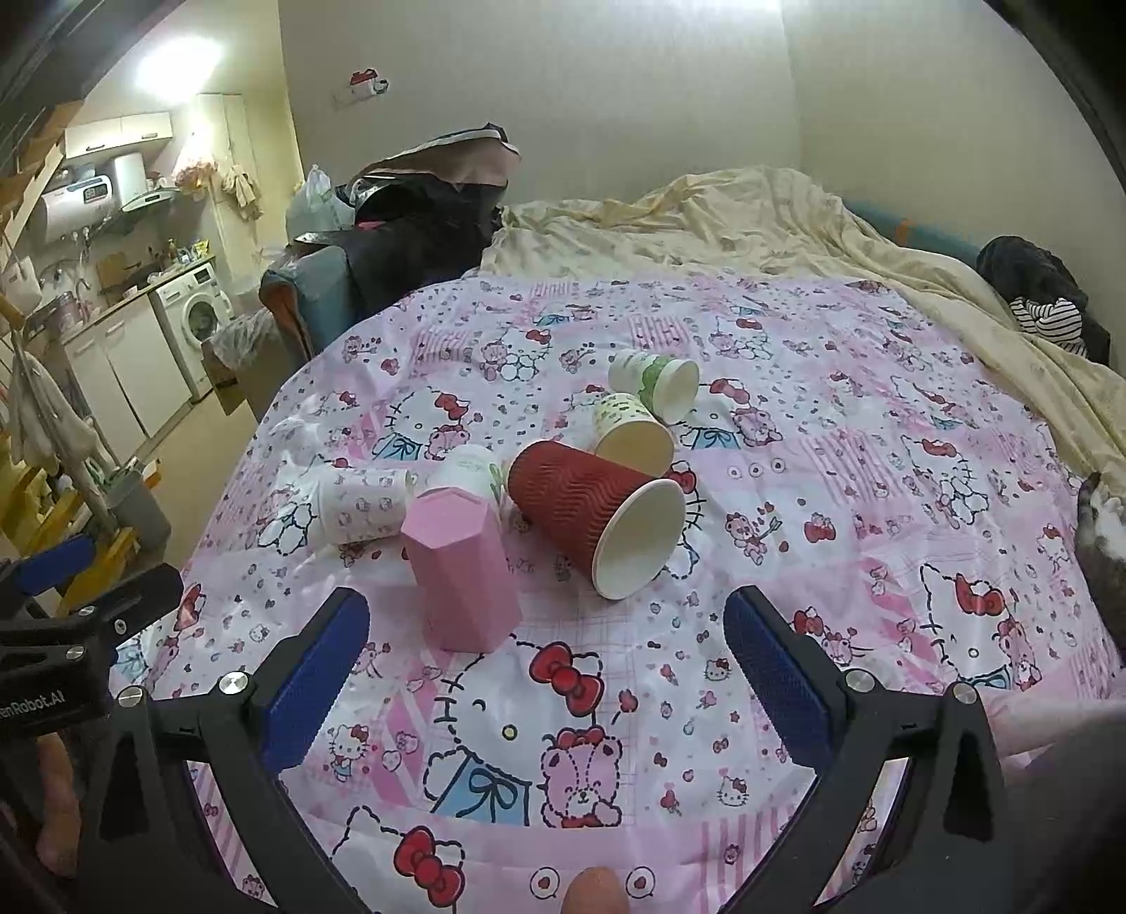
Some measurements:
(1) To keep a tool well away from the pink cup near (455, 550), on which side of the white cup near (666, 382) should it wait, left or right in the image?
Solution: right
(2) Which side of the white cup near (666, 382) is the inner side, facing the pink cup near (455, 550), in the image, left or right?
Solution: left
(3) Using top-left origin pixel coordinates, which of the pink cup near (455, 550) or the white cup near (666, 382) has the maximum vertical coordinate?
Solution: the pink cup
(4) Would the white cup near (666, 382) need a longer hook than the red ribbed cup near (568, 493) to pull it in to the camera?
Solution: yes
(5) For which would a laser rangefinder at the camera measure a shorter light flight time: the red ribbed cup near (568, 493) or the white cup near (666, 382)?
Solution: the red ribbed cup
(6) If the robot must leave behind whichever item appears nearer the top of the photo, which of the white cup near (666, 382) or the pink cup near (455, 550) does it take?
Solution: the pink cup
